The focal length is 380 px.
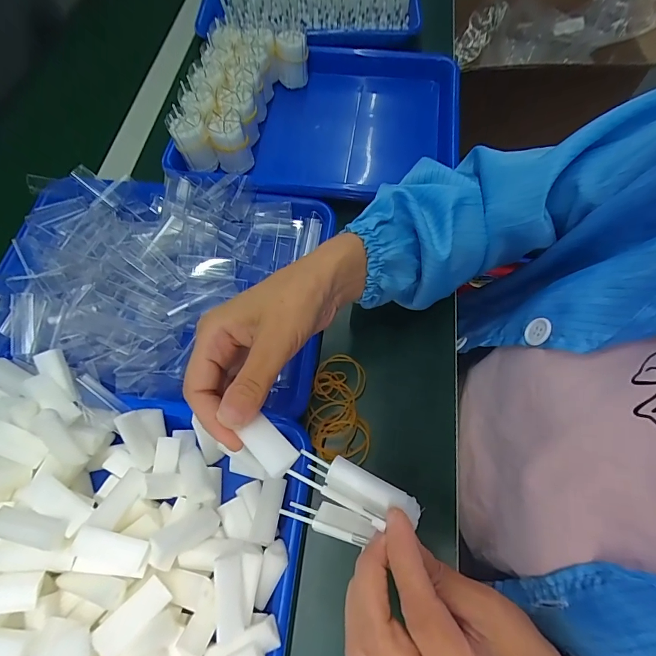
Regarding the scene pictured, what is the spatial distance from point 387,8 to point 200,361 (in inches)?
24.32

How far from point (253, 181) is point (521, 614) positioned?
1.382 feet

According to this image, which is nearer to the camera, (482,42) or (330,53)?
(330,53)

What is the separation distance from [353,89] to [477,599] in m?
0.57

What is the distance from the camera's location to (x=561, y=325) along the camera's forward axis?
0.25 metres

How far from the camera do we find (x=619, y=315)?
22.0cm

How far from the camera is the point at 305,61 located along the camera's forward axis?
19.77 inches

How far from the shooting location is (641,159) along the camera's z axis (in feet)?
0.77

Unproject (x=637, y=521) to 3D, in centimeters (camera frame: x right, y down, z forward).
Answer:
(15.9, 10.0, 19.8)

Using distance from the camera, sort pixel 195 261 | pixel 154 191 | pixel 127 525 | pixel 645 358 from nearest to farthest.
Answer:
pixel 645 358, pixel 127 525, pixel 195 261, pixel 154 191

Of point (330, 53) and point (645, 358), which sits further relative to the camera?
point (330, 53)

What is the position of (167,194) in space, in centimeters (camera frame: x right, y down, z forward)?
(-17.4, -14.4, 41.6)

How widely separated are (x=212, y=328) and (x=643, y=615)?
10.32 inches

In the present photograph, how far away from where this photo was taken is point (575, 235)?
28.1cm

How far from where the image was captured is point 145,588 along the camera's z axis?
0.26 m

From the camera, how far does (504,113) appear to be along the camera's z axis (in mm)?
830

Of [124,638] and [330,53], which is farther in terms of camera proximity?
[330,53]

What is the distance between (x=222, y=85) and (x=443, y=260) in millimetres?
338

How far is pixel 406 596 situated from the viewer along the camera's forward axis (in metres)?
0.17

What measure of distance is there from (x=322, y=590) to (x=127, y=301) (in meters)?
0.30

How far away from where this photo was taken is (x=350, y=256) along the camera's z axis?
0.26 meters

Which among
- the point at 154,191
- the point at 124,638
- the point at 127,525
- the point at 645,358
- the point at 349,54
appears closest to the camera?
the point at 645,358

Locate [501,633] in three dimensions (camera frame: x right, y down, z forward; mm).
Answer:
(83, 146, 184)
